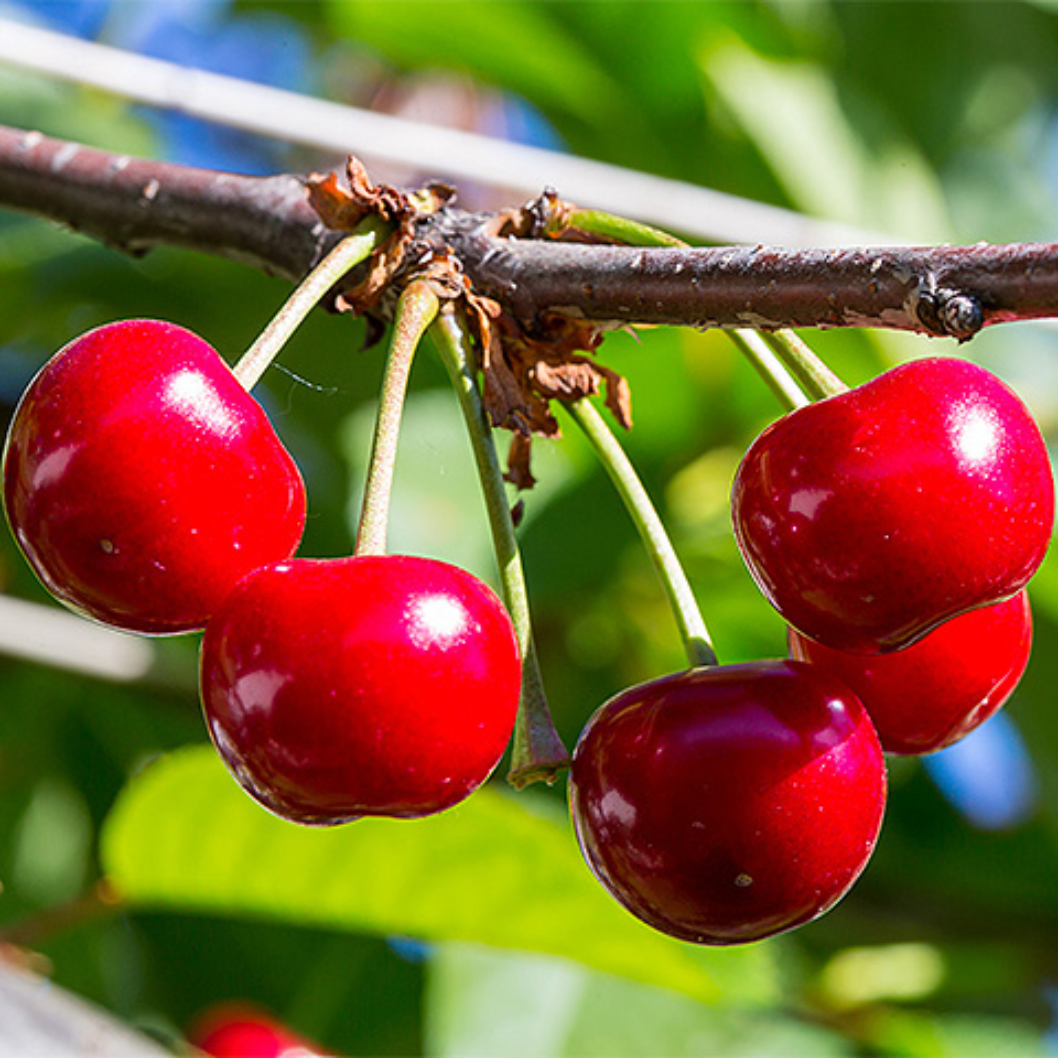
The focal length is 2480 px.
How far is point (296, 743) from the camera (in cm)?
15.3
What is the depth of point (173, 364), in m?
0.156
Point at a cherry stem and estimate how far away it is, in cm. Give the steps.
Pixel: (532, 706)
Opposite edges: (452, 314), (549, 781)
Apparent size = √((549 - 452)² + (781 - 314)²) = 477 px
True size ≈ 3.2 cm
Distance = focal length × true size / apparent size = 2480 × 3.2 / 477 = 16.6 cm
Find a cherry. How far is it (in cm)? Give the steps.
Pixel: (360, 686)
Opposite edges: (203, 693), (519, 679)
Apparent size = √((519 - 203)² + (693 - 679)²) = 316 px
True size ≈ 2.0 cm
Distance = focal length × true size / apparent size = 2480 × 2.0 / 316 = 15.7 cm
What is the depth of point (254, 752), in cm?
15.5
